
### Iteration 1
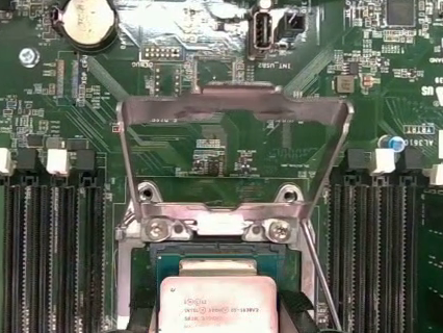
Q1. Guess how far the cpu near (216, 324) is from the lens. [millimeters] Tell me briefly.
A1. Roughly 152 millimetres.

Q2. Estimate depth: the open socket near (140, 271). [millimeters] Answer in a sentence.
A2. The open socket near (140, 271) sits about 158 millimetres away.


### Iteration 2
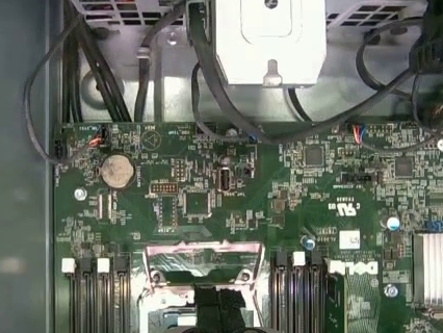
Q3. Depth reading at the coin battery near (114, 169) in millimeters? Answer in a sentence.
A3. That's 248 millimetres.


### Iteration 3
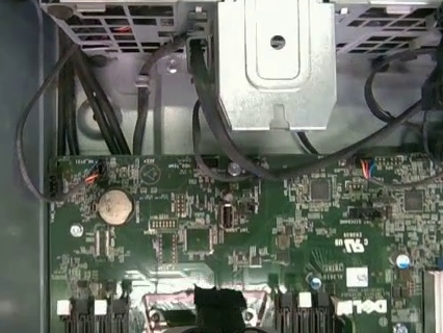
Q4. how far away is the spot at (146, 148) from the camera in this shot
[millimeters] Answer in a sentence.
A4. I'd say 260 millimetres.

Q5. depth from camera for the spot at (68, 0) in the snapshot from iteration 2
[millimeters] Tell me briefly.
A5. Looks like 243 millimetres.

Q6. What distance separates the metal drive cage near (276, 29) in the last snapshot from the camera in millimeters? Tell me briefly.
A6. 168 millimetres from the camera.


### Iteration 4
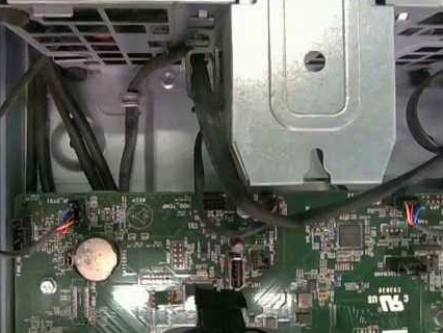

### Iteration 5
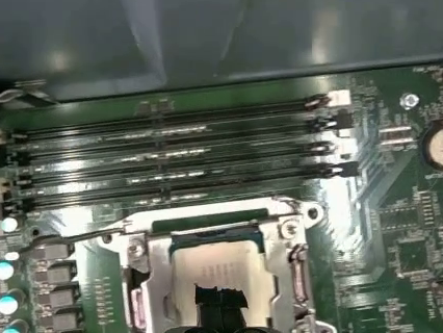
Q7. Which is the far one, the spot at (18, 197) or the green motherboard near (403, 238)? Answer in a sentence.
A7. The farther one is the green motherboard near (403, 238).

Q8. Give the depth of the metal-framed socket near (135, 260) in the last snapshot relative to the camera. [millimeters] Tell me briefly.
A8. 183 millimetres, roughly.

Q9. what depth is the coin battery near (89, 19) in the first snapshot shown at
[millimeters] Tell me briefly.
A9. About 150 millimetres from the camera.


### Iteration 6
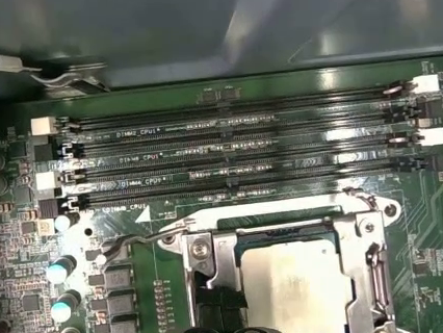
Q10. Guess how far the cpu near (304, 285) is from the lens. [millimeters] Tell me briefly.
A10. Roughly 169 millimetres.

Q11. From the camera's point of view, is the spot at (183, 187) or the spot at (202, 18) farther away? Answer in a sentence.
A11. The spot at (183, 187) is deeper.

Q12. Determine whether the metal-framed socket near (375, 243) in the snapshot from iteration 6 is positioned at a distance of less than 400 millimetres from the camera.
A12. Yes.

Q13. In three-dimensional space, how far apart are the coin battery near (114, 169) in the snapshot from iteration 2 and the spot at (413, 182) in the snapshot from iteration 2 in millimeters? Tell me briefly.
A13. Close to 190 millimetres.

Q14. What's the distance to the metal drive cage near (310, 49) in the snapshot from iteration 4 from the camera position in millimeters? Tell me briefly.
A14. Roughly 120 millimetres from the viewpoint.

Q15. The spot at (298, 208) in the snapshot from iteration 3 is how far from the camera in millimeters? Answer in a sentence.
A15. It's about 255 millimetres away.

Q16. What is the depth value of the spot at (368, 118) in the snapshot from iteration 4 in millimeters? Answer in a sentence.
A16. I'd say 122 millimetres.

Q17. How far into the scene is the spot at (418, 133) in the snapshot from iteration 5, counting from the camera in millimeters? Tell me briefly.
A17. 200 millimetres from the camera.

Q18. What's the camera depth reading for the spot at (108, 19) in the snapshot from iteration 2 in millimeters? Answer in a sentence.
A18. That's 244 millimetres.

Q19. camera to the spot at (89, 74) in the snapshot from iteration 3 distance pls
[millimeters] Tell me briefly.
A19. Approximately 245 millimetres.

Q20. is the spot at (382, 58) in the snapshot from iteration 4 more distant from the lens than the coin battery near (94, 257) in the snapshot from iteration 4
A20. No.

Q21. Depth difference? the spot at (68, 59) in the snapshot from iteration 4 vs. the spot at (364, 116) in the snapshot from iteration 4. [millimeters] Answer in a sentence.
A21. The spot at (68, 59) in the snapshot from iteration 4 is farther by 63 millimetres.

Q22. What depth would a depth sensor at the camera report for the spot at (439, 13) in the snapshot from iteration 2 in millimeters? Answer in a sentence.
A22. It's 209 millimetres away.

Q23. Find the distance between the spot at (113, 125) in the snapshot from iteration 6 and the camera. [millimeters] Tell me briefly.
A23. Roughly 166 millimetres.

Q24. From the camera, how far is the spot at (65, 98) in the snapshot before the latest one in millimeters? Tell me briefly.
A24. About 183 millimetres from the camera.

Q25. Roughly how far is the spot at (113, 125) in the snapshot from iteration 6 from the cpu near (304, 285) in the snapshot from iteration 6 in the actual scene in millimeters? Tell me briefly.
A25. Looks like 101 millimetres.

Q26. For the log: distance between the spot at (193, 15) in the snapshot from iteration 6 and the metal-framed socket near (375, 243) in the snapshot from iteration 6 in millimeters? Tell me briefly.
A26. About 122 millimetres.

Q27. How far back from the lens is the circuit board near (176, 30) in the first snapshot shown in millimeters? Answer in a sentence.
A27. It's roughly 159 millimetres from the lens.

